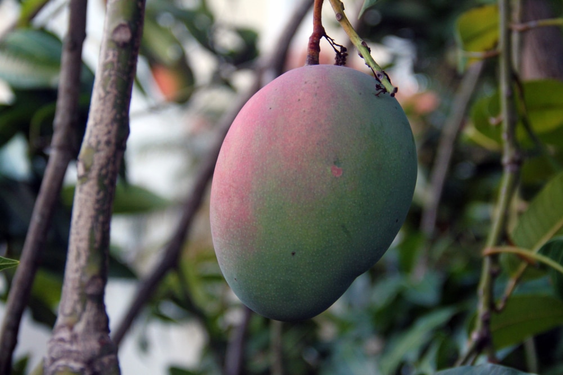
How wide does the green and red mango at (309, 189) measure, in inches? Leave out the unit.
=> 3.4
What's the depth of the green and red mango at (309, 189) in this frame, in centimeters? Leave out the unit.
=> 32.5
